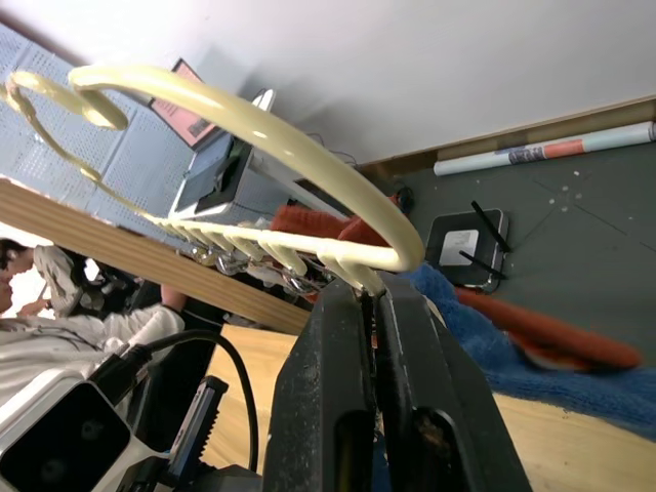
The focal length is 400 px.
Prompt: Am I right that the point at (546, 148) is closer to the camera than the point at (96, 236), or not?
Response: No.

Prompt: Which object, the point at (502, 137) or the point at (42, 66), has more distance to the camera?
Response: The point at (42, 66).

Prompt: For this image, is the point at (346, 306) less than 17 centimeters away from the camera?
Response: Yes.

Prompt: What's the camera depth reading for the point at (5, 335)?
Response: 95.6 centimeters.

Prompt: What's the length of the vector from the point at (42, 66) to the point at (546, 148)?
Response: 172.9 centimeters.

Prompt: Estimate the real-world distance between the point at (96, 236) and the point at (502, 137).
Response: 107.6 centimeters.

Prompt: I'd like the distance from the camera to the point at (574, 478).
Response: 25.5 centimeters.

